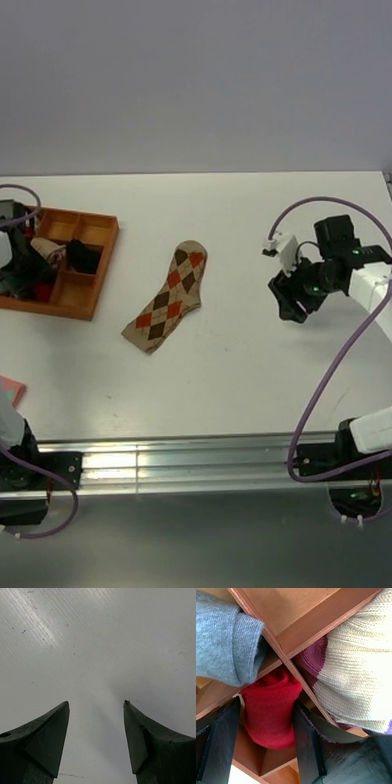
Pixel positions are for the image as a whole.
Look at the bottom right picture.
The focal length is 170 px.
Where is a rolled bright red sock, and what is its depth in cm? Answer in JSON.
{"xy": [270, 710], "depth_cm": 12.4}
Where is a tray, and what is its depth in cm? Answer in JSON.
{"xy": [307, 633], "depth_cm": 11.5}
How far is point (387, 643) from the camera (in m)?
0.099
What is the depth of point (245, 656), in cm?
9.5
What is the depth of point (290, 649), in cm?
11.3
